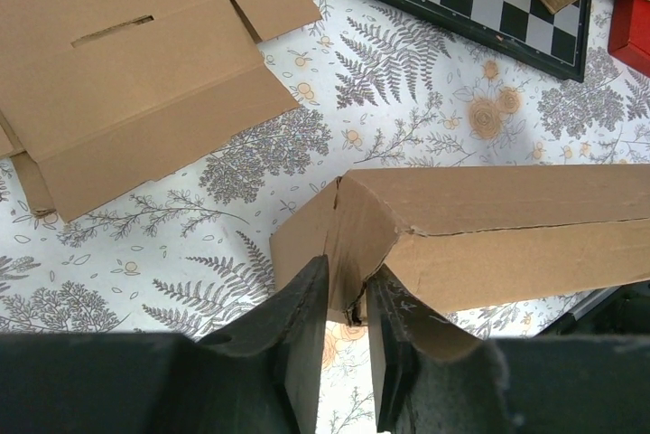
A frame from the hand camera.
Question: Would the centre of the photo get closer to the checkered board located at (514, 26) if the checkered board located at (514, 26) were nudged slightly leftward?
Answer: Yes.

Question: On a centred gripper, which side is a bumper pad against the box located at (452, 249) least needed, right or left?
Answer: Left.

